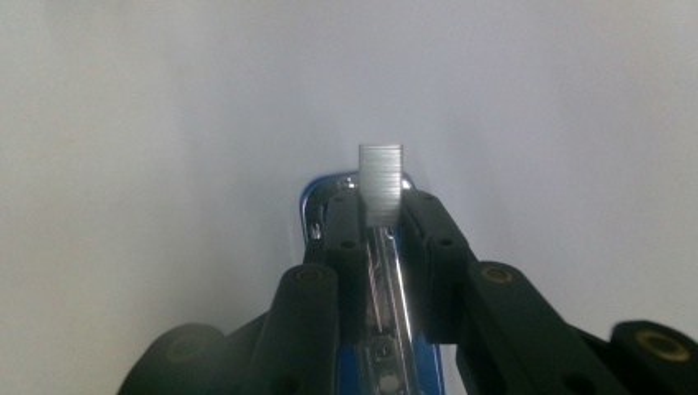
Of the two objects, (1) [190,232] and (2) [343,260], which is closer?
(2) [343,260]

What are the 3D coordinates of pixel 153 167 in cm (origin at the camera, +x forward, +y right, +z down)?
(18.5, -10.1, -1.6)

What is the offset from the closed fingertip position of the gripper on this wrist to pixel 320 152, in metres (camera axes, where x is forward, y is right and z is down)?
(0.072, -0.023, -0.030)

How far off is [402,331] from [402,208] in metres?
0.07

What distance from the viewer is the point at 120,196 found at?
184 mm

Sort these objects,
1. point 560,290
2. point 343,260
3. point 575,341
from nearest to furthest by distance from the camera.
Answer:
1. point 575,341
2. point 343,260
3. point 560,290

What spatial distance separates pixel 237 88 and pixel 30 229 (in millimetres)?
130

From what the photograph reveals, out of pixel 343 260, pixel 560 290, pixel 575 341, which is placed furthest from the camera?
pixel 560 290

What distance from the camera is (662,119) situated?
18.1 cm

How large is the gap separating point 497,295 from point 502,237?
0.411ft

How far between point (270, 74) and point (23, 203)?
145 mm

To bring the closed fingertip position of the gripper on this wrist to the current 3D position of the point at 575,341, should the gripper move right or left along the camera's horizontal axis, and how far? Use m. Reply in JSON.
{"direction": "right", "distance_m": 0.025}

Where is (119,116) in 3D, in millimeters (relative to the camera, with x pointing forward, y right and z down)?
(188, -121, -43)

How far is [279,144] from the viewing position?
18.5 centimetres

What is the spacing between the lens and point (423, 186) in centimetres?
18.2

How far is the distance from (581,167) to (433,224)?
14.0 cm

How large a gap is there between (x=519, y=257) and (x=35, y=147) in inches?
10.11

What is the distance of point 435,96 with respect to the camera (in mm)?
185

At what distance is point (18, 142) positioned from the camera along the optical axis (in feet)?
0.62

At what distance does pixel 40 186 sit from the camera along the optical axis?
7.31 inches

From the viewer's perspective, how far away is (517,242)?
0.585 ft

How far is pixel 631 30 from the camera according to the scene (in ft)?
0.61

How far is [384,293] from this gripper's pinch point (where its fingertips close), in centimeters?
4.3

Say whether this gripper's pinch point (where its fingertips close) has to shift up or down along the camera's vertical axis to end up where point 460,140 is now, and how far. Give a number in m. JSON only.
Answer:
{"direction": "up", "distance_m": 0.035}

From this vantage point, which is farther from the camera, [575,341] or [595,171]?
[595,171]

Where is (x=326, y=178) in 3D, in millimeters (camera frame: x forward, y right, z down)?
(177, -11, -9)

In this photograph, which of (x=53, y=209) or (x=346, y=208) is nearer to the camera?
(x=346, y=208)
